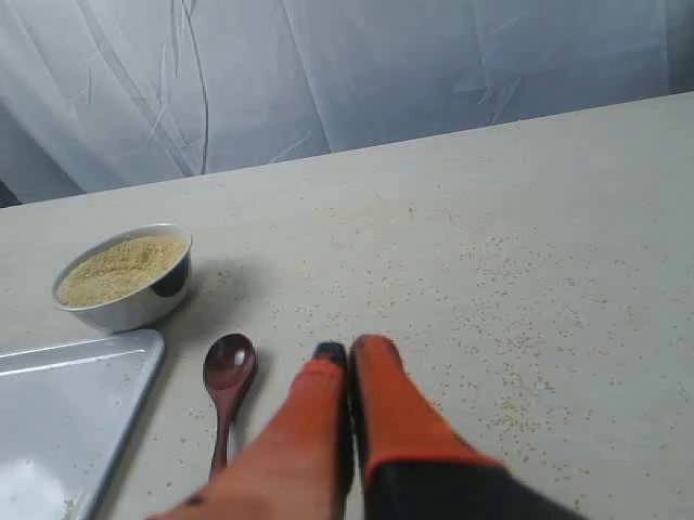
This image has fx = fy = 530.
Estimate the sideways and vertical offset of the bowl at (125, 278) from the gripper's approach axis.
The in-plane displacement from the gripper axis to the bowl at (125, 278) amounts to 188 millimetres left and 122 millimetres down.
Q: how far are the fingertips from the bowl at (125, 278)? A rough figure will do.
The fingertips are 394 millimetres from the bowl at (125, 278).
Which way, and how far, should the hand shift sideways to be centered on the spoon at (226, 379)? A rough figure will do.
Roughly 84 millimetres left for the spoon at (226, 379).
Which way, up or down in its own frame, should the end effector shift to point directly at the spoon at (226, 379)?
In the end effector's frame, the vertical direction toward the spoon at (226, 379) is down.
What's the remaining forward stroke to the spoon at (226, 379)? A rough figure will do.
Close to 221 millimetres.
